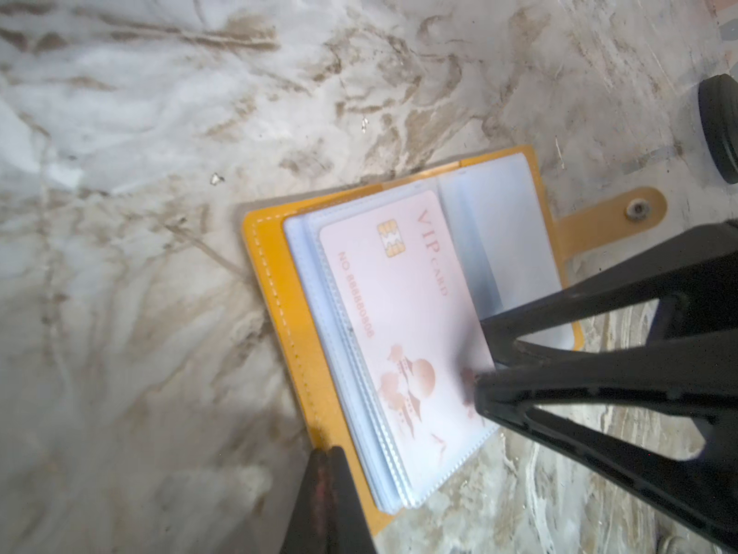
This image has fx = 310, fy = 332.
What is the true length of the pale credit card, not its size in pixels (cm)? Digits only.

8.8

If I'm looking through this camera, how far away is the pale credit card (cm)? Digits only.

10.7

